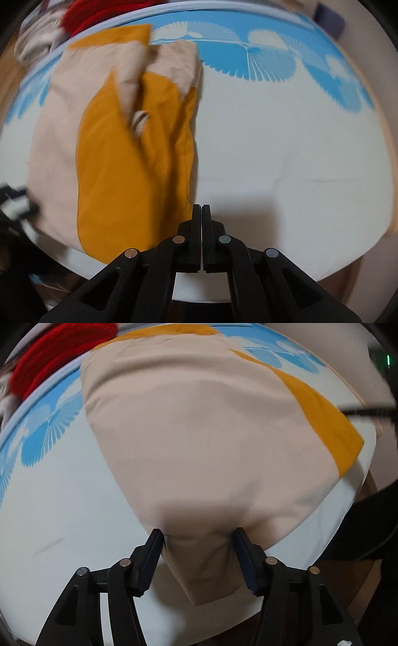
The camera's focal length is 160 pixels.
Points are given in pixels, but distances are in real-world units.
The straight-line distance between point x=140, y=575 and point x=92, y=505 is 14.4cm.
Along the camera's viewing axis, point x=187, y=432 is 14.6cm out.
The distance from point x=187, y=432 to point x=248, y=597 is 19.1cm.
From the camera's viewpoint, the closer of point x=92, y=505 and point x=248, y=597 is point x=248, y=597.
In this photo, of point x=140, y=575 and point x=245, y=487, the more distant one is point x=245, y=487.
